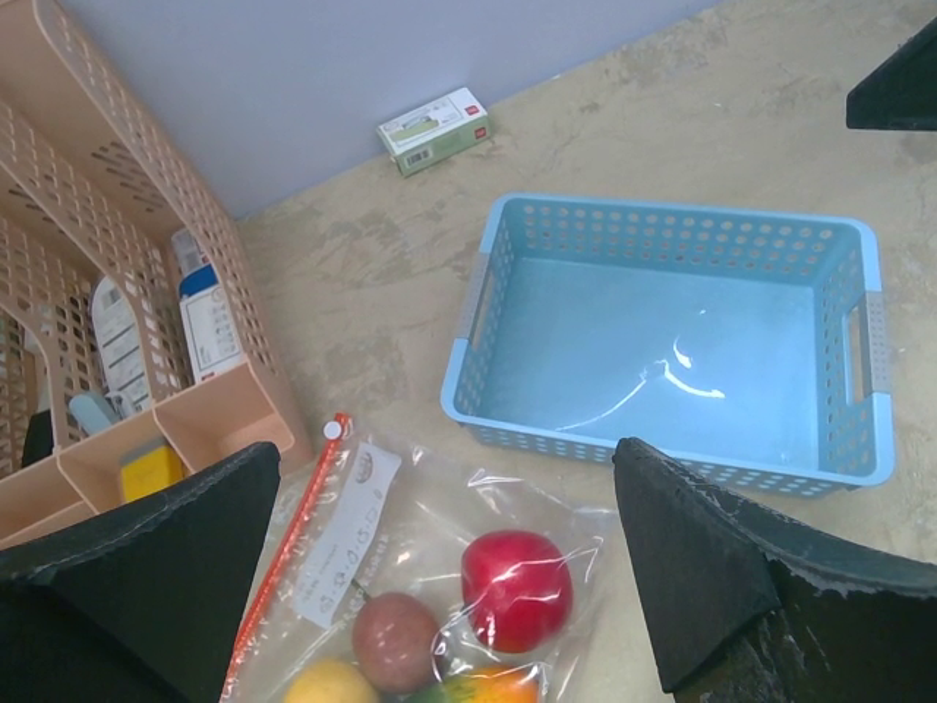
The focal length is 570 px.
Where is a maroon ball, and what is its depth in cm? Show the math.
Location: (393, 640)
Endpoints: (351, 637), (431, 646)
Size in pixels = √((431 − 351)² + (646 − 637)²) = 81 px
True size ≈ 5.6 cm
Depth = focal length × true size / size in pixels = 570 × 5.6 / 81 = 39.4 cm
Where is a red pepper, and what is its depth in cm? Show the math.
Location: (516, 589)
Endpoints: (461, 592), (573, 592)
Size in pixels = 573 − 461 = 112 px
True size ≈ 7.3 cm
Depth = focal length × true size / size in pixels = 570 × 7.3 / 112 = 37.2 cm
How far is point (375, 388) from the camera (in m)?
0.522
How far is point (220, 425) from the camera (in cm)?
49.9
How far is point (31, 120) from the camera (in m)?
0.476
